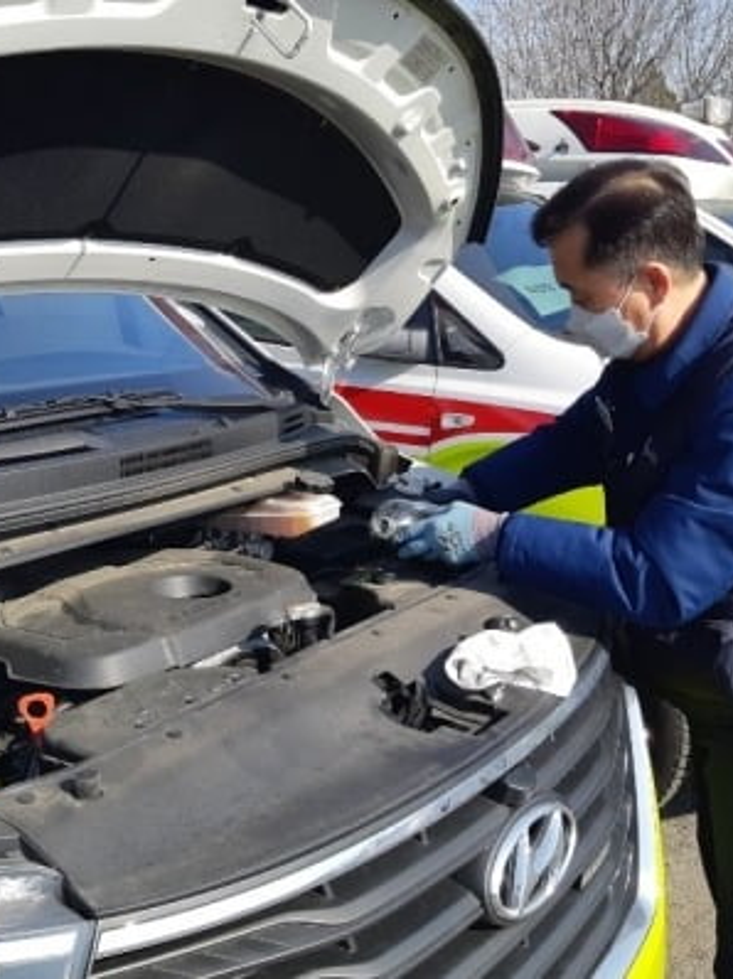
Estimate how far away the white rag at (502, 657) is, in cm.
233.4
